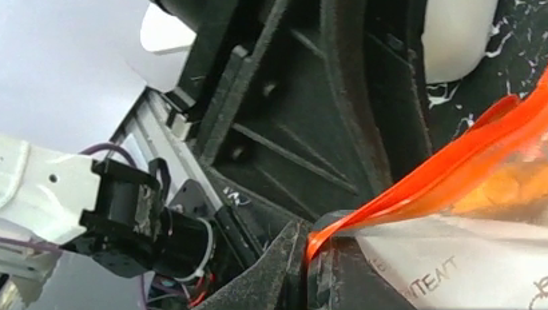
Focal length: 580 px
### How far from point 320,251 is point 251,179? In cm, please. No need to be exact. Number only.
9

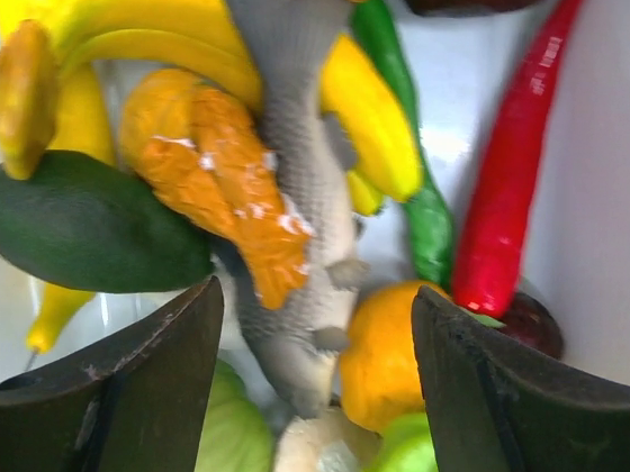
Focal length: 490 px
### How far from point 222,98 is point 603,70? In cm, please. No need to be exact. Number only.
16

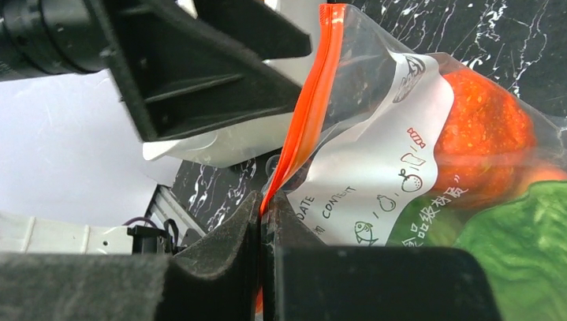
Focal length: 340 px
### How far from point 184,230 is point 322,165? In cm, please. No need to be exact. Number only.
60

